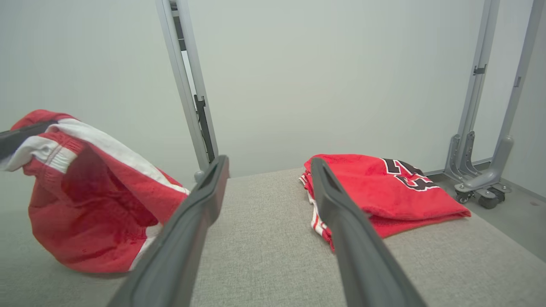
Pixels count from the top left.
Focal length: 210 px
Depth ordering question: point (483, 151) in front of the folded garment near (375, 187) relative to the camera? No.
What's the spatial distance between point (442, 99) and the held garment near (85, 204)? 104.5 cm.
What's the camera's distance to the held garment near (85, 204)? 22.7 cm.
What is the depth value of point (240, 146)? 74.8 cm.
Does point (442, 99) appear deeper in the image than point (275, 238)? Yes.
